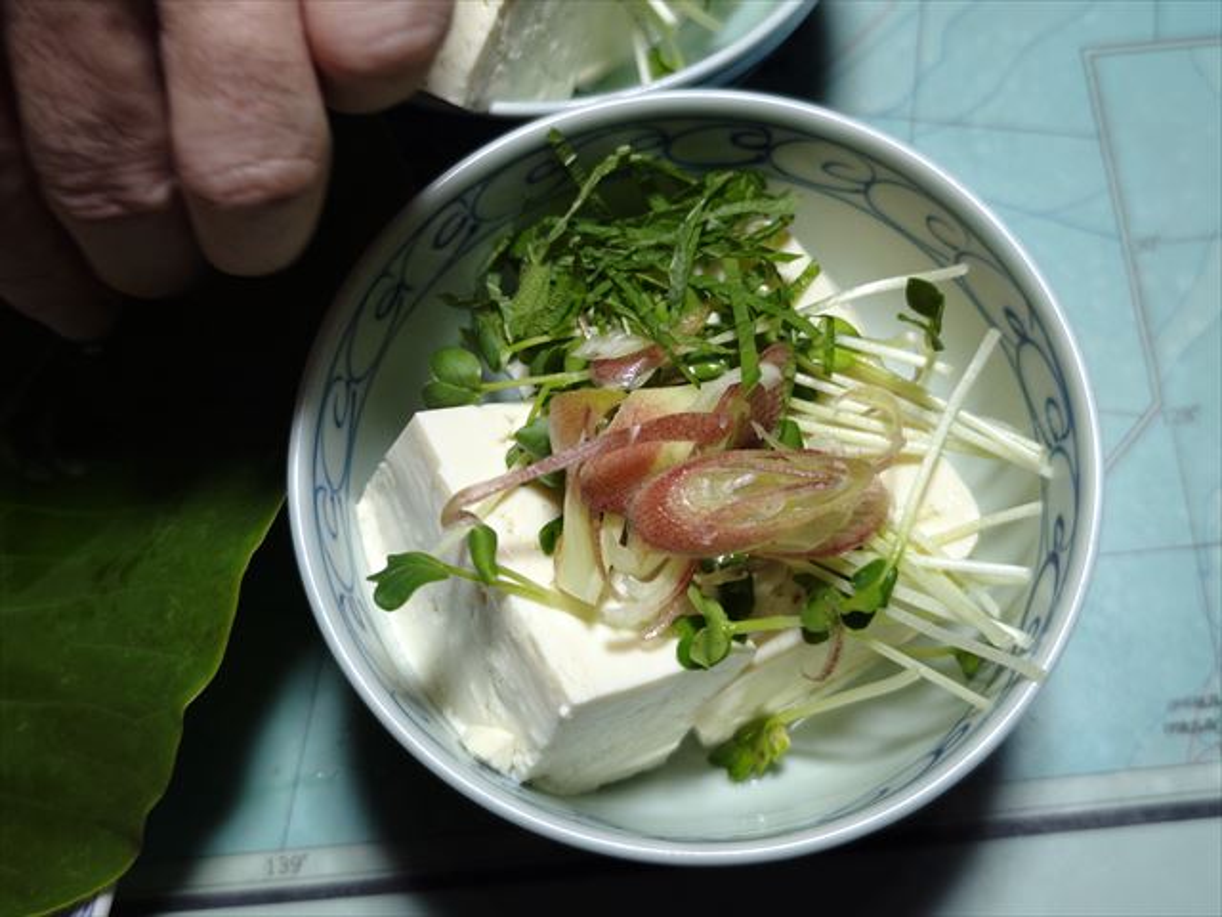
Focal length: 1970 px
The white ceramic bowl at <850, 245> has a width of 12.1 centimeters.
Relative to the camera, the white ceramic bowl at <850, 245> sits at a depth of 32.1 centimeters.
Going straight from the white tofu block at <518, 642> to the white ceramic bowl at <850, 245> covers 9.0 centimeters.
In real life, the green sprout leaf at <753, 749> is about 1.2 centimeters long.
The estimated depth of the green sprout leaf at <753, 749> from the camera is 30.3 centimeters.
